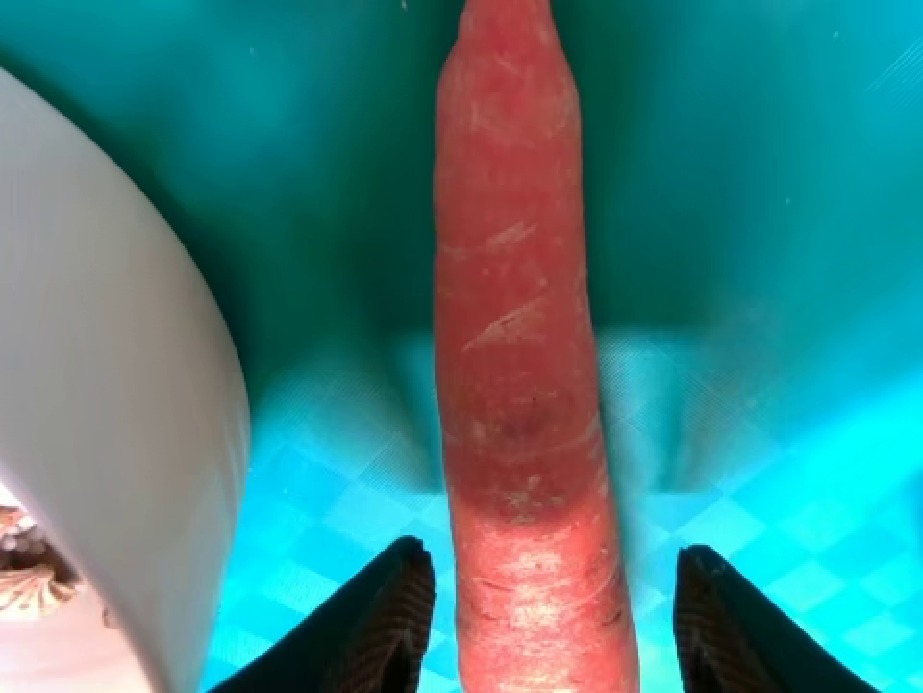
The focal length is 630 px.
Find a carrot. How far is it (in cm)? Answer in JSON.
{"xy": [543, 605], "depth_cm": 8.5}
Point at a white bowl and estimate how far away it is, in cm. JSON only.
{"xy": [95, 393], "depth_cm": 5.7}
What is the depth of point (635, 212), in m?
0.081
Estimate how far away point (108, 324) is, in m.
0.062
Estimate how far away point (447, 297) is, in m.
0.070
